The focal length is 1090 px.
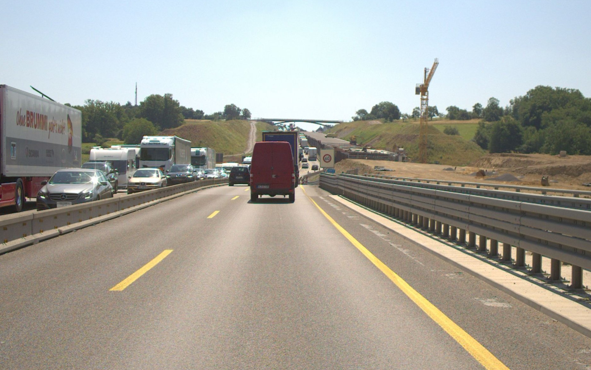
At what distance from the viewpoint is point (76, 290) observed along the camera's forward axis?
44.6ft

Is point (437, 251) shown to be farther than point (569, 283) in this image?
Yes

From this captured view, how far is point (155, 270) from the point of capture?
1614 centimetres

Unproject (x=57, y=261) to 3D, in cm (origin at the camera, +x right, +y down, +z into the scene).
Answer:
(-385, 122, 1758)

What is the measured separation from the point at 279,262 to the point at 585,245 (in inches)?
260

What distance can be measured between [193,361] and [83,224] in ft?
57.5

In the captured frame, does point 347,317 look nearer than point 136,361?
No

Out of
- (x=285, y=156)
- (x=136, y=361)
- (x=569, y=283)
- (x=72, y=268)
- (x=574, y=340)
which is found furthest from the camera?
(x=285, y=156)

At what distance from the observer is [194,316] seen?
37.2 ft

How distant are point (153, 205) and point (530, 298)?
27870 mm

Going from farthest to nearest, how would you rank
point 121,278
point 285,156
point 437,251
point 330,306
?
point 285,156, point 437,251, point 121,278, point 330,306

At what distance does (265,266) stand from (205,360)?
8411 mm

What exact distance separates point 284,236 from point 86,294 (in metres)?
11.4

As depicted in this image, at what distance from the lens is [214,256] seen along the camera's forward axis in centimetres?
1897

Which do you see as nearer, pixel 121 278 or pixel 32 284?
pixel 32 284

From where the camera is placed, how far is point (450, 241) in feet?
72.2

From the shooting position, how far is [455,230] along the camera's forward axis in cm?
2324

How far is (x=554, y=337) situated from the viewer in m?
10.2

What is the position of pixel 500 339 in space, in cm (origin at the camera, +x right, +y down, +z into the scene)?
(187, 140, 992)

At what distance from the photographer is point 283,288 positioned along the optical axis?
46.2 feet

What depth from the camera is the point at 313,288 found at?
14053mm

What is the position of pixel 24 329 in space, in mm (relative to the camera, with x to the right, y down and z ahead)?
(-2601, 1371, 10423)

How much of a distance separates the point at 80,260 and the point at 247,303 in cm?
601
